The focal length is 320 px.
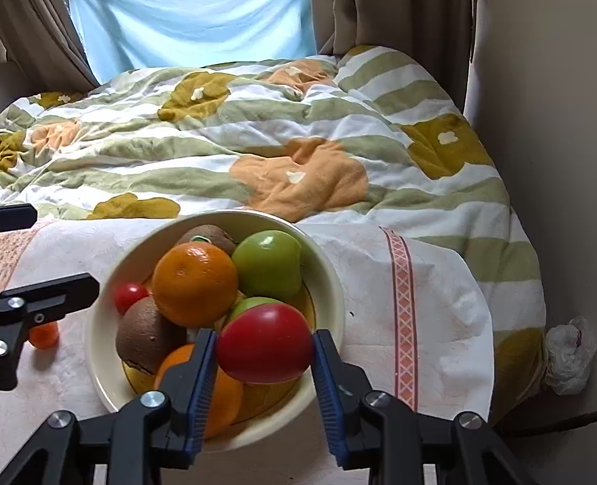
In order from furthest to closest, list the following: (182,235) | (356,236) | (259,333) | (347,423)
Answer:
(356,236) > (182,235) > (259,333) > (347,423)

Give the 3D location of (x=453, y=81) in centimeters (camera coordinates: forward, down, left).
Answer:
(102.7, -63.4, -62.6)

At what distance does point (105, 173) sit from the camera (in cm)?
70.9

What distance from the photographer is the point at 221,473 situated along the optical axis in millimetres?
166

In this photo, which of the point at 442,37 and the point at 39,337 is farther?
the point at 442,37

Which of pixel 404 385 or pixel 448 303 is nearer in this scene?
pixel 404 385

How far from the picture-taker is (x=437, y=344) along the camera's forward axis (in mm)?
215

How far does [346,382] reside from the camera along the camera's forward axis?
0.282 ft

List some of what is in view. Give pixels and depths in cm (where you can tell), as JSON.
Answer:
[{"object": "small mandarin", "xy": [45, 334], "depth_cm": 21.0}, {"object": "cream bowl", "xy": [102, 335], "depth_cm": 20.8}, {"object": "small red tomato", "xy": [130, 295], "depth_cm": 22.4}, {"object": "crumpled white bag", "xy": [569, 356]}, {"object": "large orange", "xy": [195, 284], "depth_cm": 18.1}]

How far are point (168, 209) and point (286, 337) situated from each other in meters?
0.545

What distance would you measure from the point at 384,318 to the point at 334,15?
1.014m

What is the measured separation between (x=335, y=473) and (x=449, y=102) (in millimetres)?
875

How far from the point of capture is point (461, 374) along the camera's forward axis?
0.190 meters

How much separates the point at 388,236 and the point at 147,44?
149.0cm

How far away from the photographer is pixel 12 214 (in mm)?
142

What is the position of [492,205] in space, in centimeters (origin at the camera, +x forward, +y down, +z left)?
(47.5, -6.7, -34.0)

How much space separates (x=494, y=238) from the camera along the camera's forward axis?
445 millimetres

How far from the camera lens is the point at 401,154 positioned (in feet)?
2.019
